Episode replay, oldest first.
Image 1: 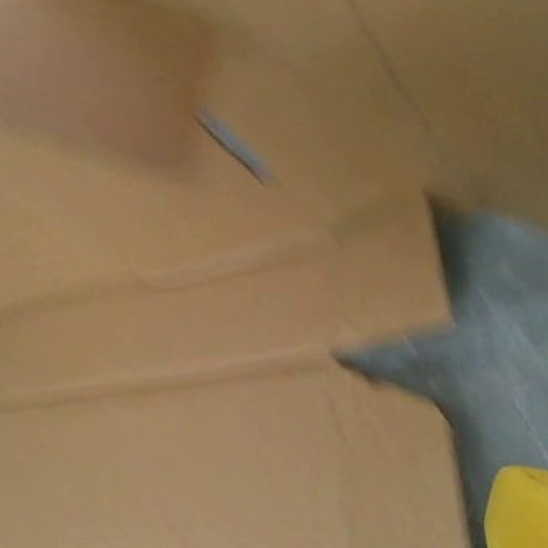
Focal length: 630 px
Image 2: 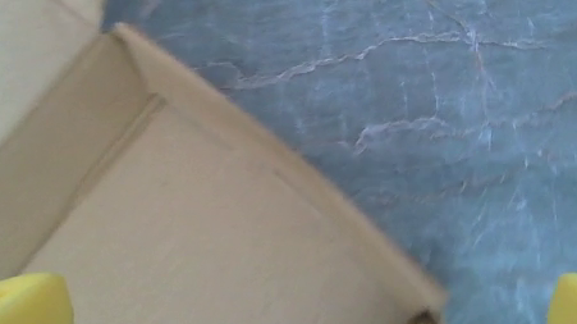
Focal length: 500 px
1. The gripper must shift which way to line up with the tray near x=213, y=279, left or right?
Left.
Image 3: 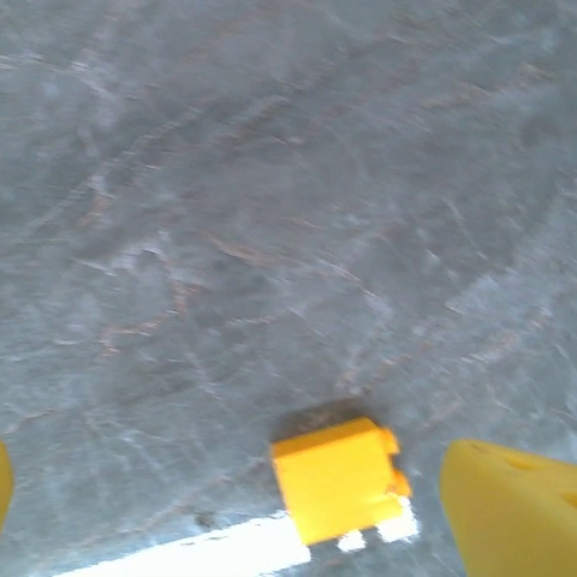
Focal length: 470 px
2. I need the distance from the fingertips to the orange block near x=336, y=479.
Roughly 8.2 centimetres.
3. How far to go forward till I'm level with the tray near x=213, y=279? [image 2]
Roughly 9.4 centimetres.
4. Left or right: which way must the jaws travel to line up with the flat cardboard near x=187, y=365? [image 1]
Left.
